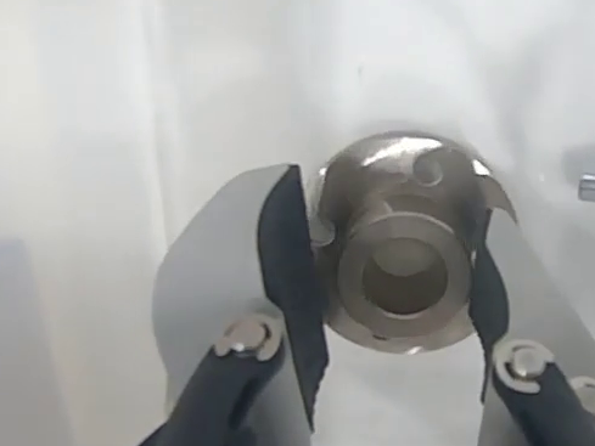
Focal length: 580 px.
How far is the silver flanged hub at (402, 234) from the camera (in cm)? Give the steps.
Physical span ≈ 5.1 cm
Edges: (363, 345), (437, 136)
Span in pixels = √((437 − 363)² + (345 − 136)²) = 222 px
Distance = focal length × physical span ÷ span in pixels = 580 × 5.1 ÷ 222 = 13.3 cm
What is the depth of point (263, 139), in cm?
13.8
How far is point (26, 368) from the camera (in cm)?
15.6
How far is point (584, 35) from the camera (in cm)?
12.9
